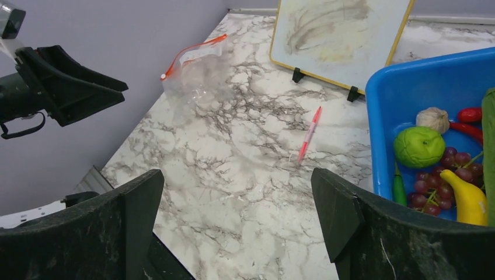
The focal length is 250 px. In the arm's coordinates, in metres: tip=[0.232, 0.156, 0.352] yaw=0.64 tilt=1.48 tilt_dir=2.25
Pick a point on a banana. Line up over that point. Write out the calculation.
Banana: at (467, 199)
Going straight down, the gripper lands at: (330, 259)
Gap right in the image ≈ 0.195 m
Gap up in the image ≈ 0.049 m
Image right, in the arm's axes = (cos(yaw), sin(yaw)) = (cos(0.64), sin(0.64)) = (0.802, 0.597)
Image up, in the arm's axes = (-sin(yaw), cos(yaw)) = (-0.597, 0.802)
Move = gap right × image right + gap up × image up = 0.195 × (0.802, 0.597) + 0.049 × (-0.597, 0.802) = (0.127, 0.156) m
New position = tip + move = (0.232, 0.156) + (0.127, 0.156) = (0.359, 0.312) m
Distance to move = √(0.127² + 0.156²) = 0.201 m
Lined up to begin with (within 0.02 m)? 0.201 ≥ 0.02, so no
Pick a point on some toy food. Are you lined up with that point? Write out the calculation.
Toy food: at (444, 169)
Going straight down, the gripper lands at: (330, 259)
Gap right in the image ≈ 0.181 m
Gap up in the image ≈ 0.088 m
Image right, in the arm's axes = (cos(yaw), sin(yaw)) = (cos(0.64), sin(0.64)) = (0.802, 0.597)
Image up, in the arm's axes = (-sin(yaw), cos(yaw)) = (-0.597, 0.802)
Move = gap right × image right + gap up × image up = 0.181 × (0.802, 0.597) + 0.088 × (-0.597, 0.802) = (0.093, 0.179) m
New position = tip + move = (0.232, 0.156) + (0.093, 0.179) = (0.325, 0.335) m
Distance to move = √(0.093² + 0.179²) = 0.202 m
Lined up (within 0.02 m)? 0.202 ≥ 0.02, so no
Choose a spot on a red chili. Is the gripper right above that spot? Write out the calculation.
Red chili: at (470, 114)
Going straight down, the gripper lands at: (330, 259)
Gap right in the image ≈ 0.257 m
Gap up in the image ≈ 0.185 m
Image right, in the arm's axes = (cos(yaw), sin(yaw)) = (cos(0.64), sin(0.64)) = (0.802, 0.597)
Image up, in the arm's axes = (-sin(yaw), cos(yaw)) = (-0.597, 0.802)
Move = gap right × image right + gap up × image up = 0.257 × (0.802, 0.597) + 0.185 × (-0.597, 0.802) = (0.096, 0.302) m
New position = tip + move = (0.232, 0.156) + (0.096, 0.302) = (0.328, 0.458) m
Distance to move = √(0.096² + 0.302²) = 0.317 m
Lined up (within 0.02 m)? 0.317 ≥ 0.02, so no
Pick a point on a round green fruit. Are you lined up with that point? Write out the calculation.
Round green fruit: at (419, 146)
Going straight down, the gripper lands at: (330, 259)
Gap right in the image ≈ 0.164 m
Gap up in the image ≈ 0.126 m
Image right, in the arm's axes = (cos(yaw), sin(yaw)) = (cos(0.64), sin(0.64)) = (0.802, 0.597)
Image up, in the arm's axes = (-sin(yaw), cos(yaw)) = (-0.597, 0.802)
Move = gap right × image right + gap up × image up = 0.164 × (0.802, 0.597) + 0.126 × (-0.597, 0.802) = (0.056, 0.199) m
New position = tip + move = (0.232, 0.156) + (0.056, 0.199) = (0.288, 0.355) m
Distance to move = √(0.056² + 0.199²) = 0.207 m
Lined up (within 0.02 m)? 0.207 ≥ 0.02, so no
